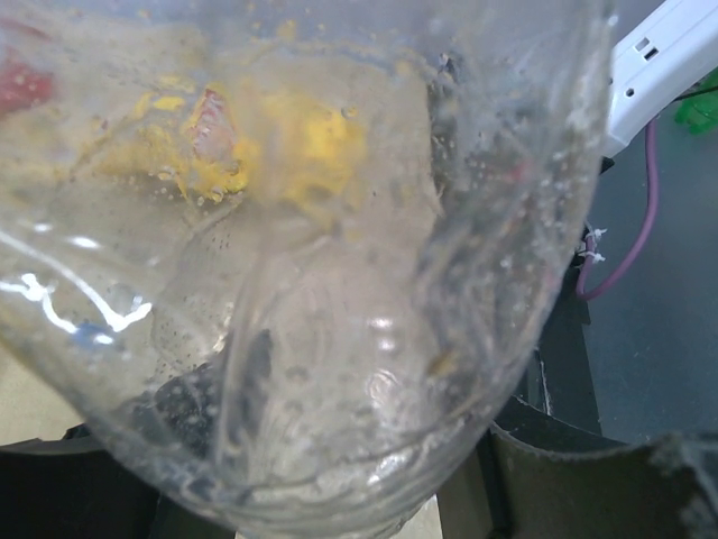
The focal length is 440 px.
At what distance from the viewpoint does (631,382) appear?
419 mm

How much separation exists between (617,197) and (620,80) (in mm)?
258

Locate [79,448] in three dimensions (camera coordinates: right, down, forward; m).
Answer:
(-0.039, 0.024, 0.059)

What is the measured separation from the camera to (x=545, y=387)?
1.308ft

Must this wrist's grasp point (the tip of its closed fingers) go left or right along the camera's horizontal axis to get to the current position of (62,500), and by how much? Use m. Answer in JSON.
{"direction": "left", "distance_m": 0.027}

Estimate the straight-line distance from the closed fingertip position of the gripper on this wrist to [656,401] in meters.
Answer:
0.403

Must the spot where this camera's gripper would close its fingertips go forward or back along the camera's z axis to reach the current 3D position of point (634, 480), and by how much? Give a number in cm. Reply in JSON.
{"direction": "back", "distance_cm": 10.9}

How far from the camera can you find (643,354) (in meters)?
0.437

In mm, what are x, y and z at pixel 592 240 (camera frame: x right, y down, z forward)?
(257, -37, 492)

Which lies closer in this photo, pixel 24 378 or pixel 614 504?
pixel 614 504

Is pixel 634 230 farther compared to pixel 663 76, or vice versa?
pixel 634 230

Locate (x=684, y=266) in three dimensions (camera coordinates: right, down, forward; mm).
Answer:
(372, -8, 504)

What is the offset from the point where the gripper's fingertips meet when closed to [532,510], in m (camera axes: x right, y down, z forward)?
(0.029, 0.006, -0.093)

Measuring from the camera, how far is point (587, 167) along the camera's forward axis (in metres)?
0.365

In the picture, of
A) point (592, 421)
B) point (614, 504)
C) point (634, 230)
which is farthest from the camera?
point (634, 230)

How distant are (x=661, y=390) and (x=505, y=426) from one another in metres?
0.442

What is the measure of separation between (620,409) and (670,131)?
449 mm

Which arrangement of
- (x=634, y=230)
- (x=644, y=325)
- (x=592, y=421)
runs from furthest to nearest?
1. (x=634, y=230)
2. (x=644, y=325)
3. (x=592, y=421)

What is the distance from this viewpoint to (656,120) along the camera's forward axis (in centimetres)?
63.4

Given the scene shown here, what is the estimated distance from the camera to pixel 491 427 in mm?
77

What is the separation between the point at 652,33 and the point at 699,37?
0.095 ft

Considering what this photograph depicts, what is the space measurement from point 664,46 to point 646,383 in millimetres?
298

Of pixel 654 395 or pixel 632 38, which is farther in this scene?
pixel 654 395

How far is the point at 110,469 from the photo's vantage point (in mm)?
57

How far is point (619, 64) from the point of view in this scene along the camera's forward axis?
1.049ft

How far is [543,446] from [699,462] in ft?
0.109

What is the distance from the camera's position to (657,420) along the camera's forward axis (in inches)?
15.94
